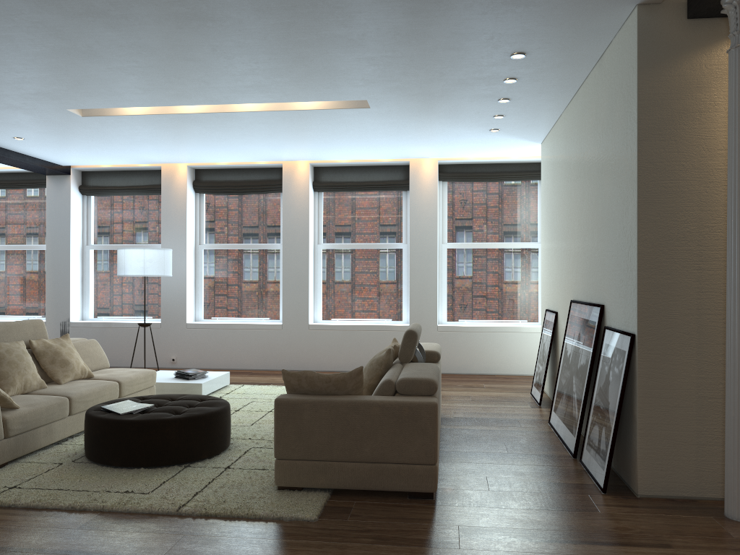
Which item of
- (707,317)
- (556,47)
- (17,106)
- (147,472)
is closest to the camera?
(707,317)

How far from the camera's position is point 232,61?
4929mm

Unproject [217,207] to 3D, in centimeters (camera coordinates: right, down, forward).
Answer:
(-233, -108, 979)

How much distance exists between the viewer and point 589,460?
14.4 feet

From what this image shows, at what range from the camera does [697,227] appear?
3.86 metres

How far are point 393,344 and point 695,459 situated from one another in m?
2.53

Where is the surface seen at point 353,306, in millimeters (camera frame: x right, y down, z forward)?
(-241, 423, 9488)

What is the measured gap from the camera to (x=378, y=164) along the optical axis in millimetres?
9308

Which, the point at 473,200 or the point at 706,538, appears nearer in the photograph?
the point at 706,538

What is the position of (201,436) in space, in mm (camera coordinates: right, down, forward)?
(-1194, 1127, 4553)

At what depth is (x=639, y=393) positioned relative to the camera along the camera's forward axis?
3.89 m

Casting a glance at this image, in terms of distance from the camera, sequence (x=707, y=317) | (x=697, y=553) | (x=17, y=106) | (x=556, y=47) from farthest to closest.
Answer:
1. (x=17, y=106)
2. (x=556, y=47)
3. (x=707, y=317)
4. (x=697, y=553)

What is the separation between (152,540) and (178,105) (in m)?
4.28

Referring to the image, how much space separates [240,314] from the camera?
969 centimetres

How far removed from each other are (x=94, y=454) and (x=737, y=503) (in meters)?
4.05

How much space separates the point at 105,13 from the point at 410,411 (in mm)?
3132

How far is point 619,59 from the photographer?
14.1 ft

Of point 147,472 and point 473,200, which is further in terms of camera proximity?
point 473,200

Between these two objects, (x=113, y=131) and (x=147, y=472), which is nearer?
(x=147, y=472)

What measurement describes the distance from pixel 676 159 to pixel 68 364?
516 cm

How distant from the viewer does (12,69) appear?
513 centimetres

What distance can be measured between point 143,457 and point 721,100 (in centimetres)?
434

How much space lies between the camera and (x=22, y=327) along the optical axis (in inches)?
224
